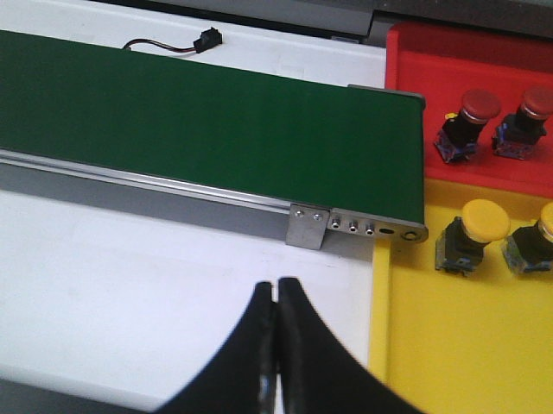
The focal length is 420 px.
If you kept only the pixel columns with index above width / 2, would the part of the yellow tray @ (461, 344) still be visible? Yes.
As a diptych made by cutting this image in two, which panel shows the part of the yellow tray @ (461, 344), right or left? Right.
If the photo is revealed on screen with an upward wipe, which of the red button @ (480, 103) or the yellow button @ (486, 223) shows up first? The yellow button.
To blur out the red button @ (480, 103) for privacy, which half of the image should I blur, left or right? Right.
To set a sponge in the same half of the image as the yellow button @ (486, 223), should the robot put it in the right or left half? Right.
